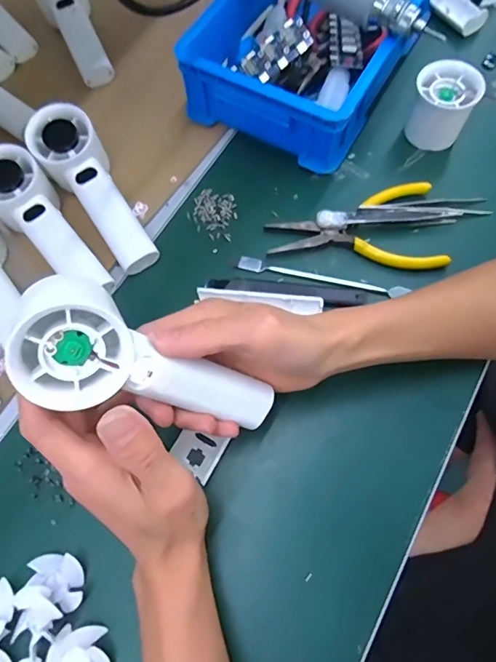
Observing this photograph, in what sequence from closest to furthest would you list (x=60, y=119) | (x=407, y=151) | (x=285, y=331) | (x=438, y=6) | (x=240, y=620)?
(x=285, y=331)
(x=240, y=620)
(x=60, y=119)
(x=407, y=151)
(x=438, y=6)

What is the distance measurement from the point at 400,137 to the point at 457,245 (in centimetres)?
12.0

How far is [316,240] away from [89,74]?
31.4cm

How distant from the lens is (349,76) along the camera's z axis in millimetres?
392

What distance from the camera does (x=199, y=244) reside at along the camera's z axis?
391 millimetres

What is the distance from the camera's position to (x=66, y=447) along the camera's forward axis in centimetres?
23.1

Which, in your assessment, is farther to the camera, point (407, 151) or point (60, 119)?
point (407, 151)

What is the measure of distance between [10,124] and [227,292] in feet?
0.976

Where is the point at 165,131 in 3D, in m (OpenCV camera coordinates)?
(-0.097, -0.236, 0.509)

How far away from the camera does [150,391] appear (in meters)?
0.246

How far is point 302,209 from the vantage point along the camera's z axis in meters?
0.399

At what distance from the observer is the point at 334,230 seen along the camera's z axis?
1.233ft

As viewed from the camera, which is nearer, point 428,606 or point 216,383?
point 216,383

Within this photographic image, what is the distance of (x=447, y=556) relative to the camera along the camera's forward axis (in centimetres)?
49.2

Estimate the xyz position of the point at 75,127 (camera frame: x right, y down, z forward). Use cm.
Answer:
(-15.0, -17.7, 37.6)

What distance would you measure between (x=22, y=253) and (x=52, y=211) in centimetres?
6.7

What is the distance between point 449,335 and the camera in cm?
28.5

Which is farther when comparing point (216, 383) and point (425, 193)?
point (425, 193)

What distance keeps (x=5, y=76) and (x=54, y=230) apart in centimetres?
24.8

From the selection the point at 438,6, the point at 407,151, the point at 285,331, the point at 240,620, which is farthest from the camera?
the point at 438,6

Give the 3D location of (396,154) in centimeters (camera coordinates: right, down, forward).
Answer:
(14.1, -16.9, 41.2)

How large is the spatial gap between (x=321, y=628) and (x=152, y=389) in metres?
0.194

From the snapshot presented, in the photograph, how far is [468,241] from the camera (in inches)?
15.38
